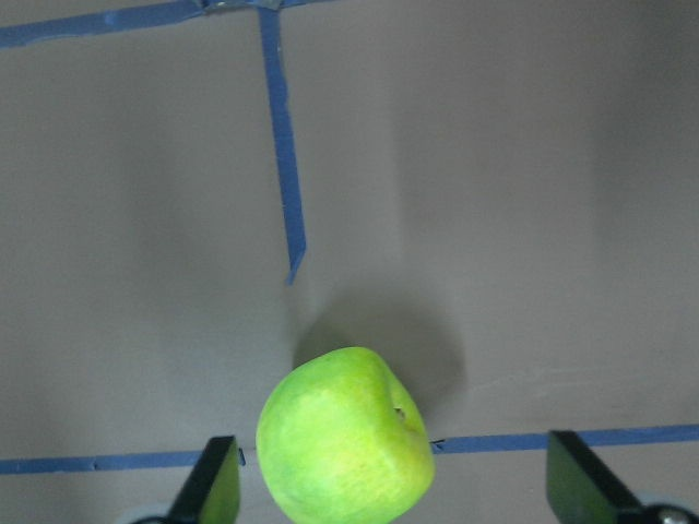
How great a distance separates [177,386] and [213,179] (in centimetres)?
11.9

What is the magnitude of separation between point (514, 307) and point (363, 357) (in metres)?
0.086

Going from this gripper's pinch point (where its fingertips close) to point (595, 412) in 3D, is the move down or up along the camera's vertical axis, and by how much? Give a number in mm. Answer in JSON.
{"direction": "down", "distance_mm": 23}

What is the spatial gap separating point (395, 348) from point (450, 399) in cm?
4.1

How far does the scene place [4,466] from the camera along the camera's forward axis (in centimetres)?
30.7

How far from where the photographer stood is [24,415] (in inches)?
11.71

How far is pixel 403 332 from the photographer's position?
0.883 ft

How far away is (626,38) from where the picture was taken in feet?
0.756

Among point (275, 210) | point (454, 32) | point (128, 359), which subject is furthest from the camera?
point (128, 359)

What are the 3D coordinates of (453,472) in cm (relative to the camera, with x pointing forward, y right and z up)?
(28.5, 5.7, -11.8)

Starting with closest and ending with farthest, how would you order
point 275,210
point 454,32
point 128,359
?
point 454,32 → point 275,210 → point 128,359

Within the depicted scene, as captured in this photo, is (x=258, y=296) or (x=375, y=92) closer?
(x=375, y=92)

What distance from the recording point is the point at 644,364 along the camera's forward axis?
26.4cm

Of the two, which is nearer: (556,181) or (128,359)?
(556,181)

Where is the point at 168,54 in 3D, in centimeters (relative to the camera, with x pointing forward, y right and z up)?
(24.6, -8.9, 10.1)

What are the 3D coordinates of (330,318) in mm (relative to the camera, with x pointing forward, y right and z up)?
(270, -11, -30)

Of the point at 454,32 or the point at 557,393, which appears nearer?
the point at 454,32

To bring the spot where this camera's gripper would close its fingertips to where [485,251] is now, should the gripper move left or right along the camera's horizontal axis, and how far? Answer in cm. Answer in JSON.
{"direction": "right", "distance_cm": 5.6}

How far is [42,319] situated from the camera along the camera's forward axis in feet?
0.926

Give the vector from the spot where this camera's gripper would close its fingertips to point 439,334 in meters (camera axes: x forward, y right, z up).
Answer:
(0.108, 0.035, 0.019)

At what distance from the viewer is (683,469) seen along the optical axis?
27.5cm

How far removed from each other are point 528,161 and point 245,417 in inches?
8.02

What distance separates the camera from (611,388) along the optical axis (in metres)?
0.268

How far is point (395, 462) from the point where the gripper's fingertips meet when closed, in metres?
0.055

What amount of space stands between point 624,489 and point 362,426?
0.112m

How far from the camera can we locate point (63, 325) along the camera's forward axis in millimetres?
282

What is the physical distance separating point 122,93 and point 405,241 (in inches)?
6.26
